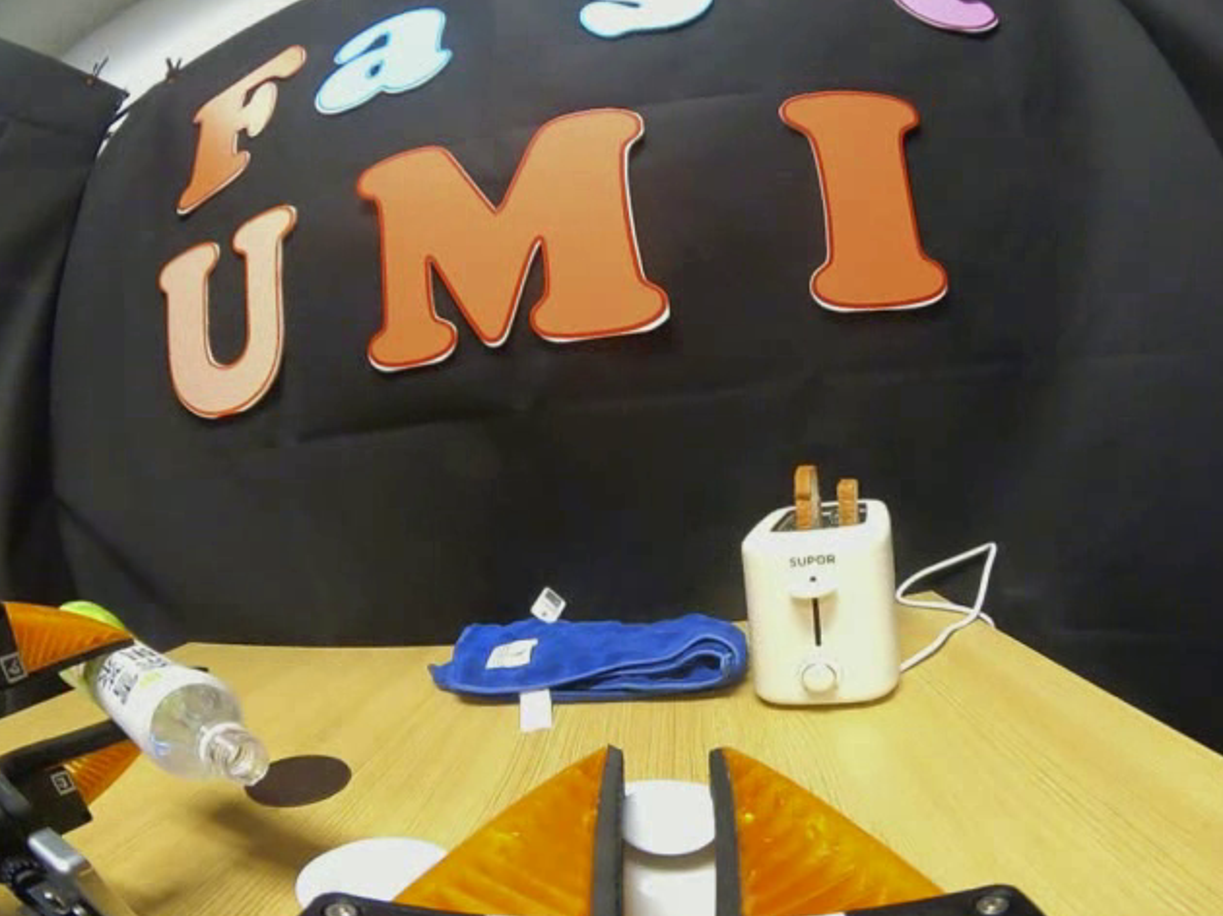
Determine the physical width of the cream toaster. In millimetres, please. Just the number. -> 113
Estimate the camera's range to the dark round coaster. In millimetres, please. Just the number. -> 367
Which of the two, the folded blue towel or the cream toaster, is further from the camera? -> folded blue towel
